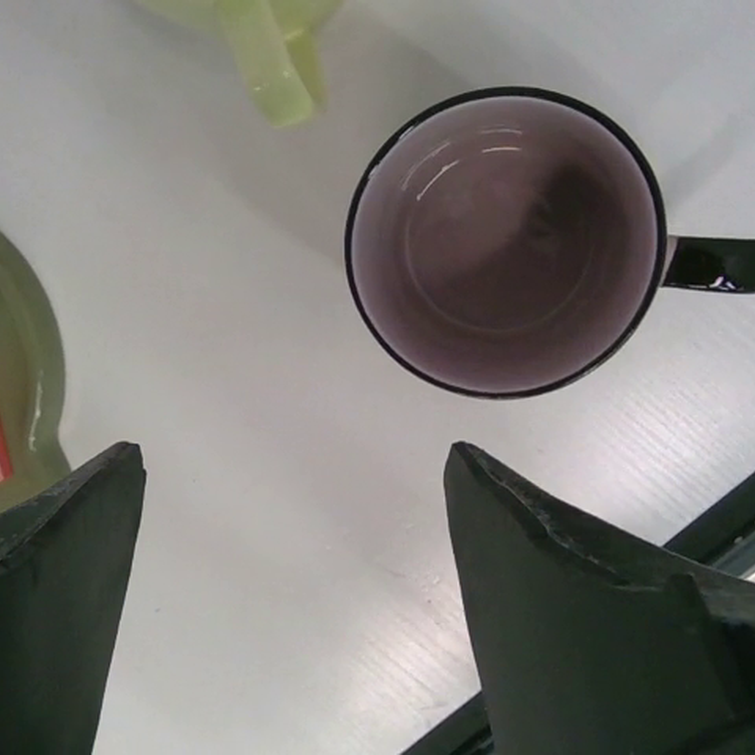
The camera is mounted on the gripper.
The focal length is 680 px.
### In the camera view, does sliding the handle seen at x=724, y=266 away from the mug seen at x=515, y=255 mean moving it right or left?
Right

### Suppose a robot must pull the handle, not push it, so it lines up with the image centre. Which side of the handle should the gripper hold, right or left?
Left

### Which way, right or left, should you tell someone standing behind the camera and facing the same way to turn so the mug is straight ahead?
Right

